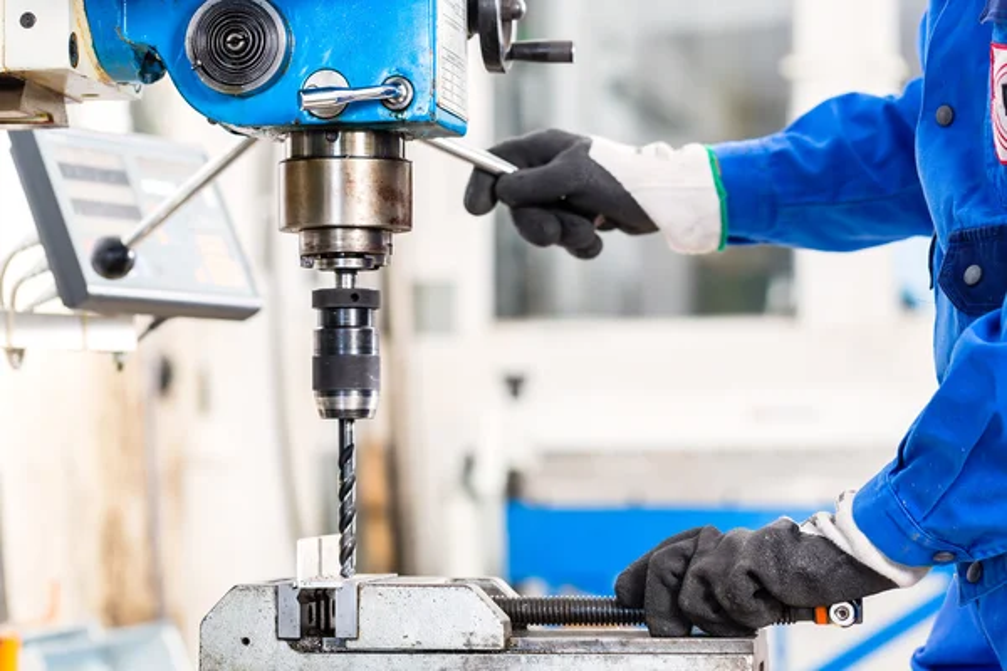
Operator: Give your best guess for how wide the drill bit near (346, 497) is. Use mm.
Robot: 11
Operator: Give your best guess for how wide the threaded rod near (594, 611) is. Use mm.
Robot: 20
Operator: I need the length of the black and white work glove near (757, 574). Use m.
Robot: 0.226
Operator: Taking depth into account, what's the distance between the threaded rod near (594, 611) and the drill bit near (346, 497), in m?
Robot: 0.203
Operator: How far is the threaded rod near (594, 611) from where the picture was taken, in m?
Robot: 1.608
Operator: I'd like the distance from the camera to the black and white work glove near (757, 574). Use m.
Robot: 1.571
